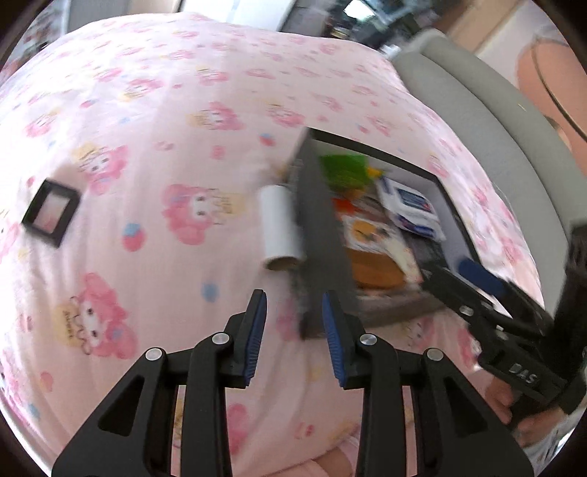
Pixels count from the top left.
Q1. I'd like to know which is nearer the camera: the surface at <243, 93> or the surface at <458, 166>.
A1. the surface at <243, 93>

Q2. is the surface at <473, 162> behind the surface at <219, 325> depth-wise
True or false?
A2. true

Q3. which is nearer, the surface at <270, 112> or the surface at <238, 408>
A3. the surface at <238, 408>

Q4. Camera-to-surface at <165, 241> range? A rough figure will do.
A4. 21 cm

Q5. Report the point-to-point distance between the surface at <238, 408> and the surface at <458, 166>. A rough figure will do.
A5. 79 cm

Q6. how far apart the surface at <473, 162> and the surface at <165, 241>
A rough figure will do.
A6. 88 cm

